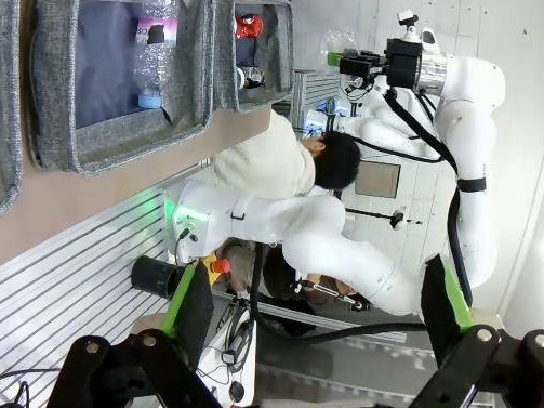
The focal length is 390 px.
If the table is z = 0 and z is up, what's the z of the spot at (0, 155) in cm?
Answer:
5.4
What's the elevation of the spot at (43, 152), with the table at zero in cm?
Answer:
2.5
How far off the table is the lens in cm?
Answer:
37.0
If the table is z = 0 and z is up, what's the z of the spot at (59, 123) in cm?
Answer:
6.0
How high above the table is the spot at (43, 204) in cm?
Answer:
0.0
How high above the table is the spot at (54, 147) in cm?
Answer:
4.8
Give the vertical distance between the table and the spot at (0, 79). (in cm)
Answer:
6.8
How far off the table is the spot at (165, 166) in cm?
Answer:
0.0
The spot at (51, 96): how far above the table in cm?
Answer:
4.8
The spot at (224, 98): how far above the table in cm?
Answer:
5.9
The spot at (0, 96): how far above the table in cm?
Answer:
6.6
